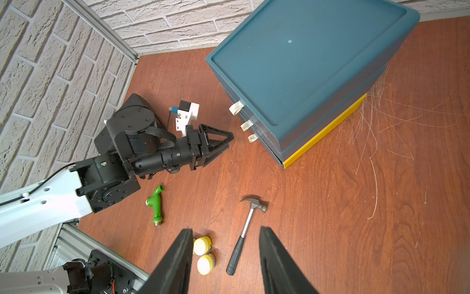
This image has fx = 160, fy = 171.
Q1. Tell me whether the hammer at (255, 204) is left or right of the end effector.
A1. right

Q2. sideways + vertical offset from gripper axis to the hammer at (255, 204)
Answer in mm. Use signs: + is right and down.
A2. [65, 203]

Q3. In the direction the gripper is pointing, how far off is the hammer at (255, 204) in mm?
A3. 225

